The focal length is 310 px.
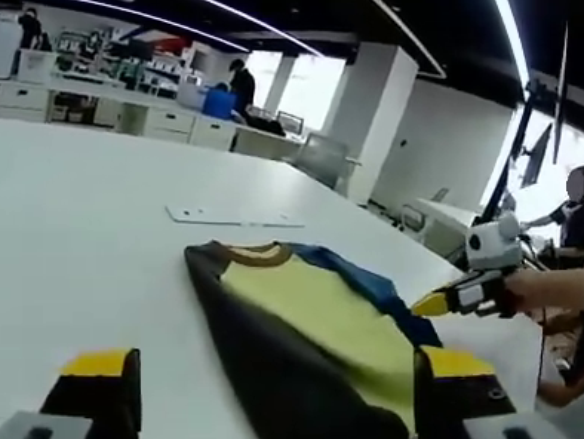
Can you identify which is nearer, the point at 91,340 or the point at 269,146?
the point at 91,340

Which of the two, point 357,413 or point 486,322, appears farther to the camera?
point 486,322

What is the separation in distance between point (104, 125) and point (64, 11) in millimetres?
3258

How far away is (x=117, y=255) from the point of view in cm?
32.6

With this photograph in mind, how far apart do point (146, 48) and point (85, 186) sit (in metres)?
5.863

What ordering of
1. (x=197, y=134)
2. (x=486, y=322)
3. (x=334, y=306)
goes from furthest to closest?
(x=197, y=134)
(x=486, y=322)
(x=334, y=306)

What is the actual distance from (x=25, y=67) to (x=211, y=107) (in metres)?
1.648

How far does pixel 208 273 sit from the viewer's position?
343 millimetres

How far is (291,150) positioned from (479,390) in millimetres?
3217

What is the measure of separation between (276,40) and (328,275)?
6527 millimetres

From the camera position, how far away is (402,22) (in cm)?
328.2

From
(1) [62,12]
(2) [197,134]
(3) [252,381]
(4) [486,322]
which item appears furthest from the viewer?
(1) [62,12]

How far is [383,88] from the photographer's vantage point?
4203 mm

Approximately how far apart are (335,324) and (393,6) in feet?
12.841

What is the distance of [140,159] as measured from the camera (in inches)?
27.65

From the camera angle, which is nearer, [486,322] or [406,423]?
[406,423]

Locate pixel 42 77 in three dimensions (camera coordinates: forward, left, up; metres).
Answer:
(1.452, 1.686, 0.975)

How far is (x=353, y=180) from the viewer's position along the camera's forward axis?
4.590 meters

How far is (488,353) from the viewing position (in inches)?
16.12

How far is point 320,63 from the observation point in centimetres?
569.6

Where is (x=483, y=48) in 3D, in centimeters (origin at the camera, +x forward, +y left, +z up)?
(302.1, -251.9, 218.7)

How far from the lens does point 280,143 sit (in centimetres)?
307.7

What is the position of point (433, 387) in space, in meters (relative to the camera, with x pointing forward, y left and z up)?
(0.081, -0.046, -0.053)
